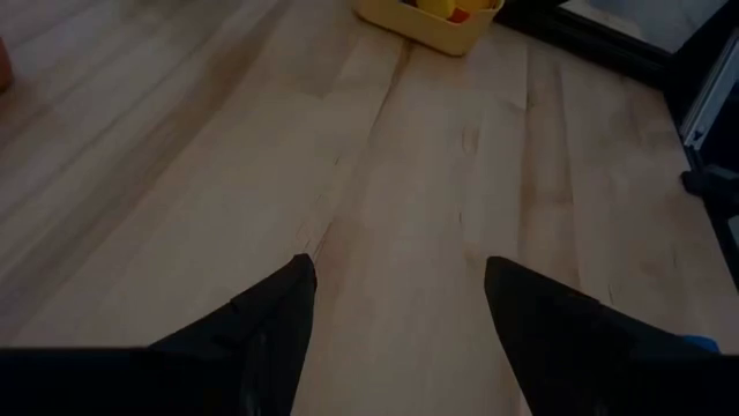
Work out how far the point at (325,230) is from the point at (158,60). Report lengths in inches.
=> approx. 7.7 inches
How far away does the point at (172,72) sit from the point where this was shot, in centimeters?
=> approx. 28.8 centimeters
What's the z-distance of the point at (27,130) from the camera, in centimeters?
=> approx. 23.0 centimeters
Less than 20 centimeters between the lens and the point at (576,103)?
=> no
